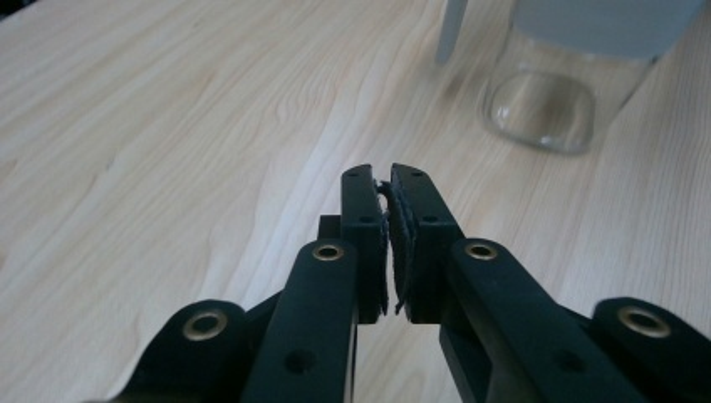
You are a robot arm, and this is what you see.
**Question:** For this photo, is pixel (691, 277) or pixel (270, 135) closer to the camera?
**Answer:** Pixel (691, 277)

**Question:** depth check: pixel (569, 286) beyond pixel (446, 222)? Return a boolean.
**Answer:** True

**Question:** in the picture how much farther away pixel (134, 76) is than pixel (237, 247)
Use mm. A rough figure will do.
**Answer:** 88 millimetres

**Question:** What is the direct line distance between pixel (237, 247) and pixel (446, 222) (mm)? A rough figure will do.
**Answer:** 151 millimetres

**Question:** Looking at this photo, what's the depth of pixel (467, 370) (mm)? A rough figure will do.
**Answer:** 68 millimetres

**Question:** I'm wondering how far pixel (569, 286) is from pixel (467, 370). Use mm. A rough figure will do.
**Answer:** 142 millimetres

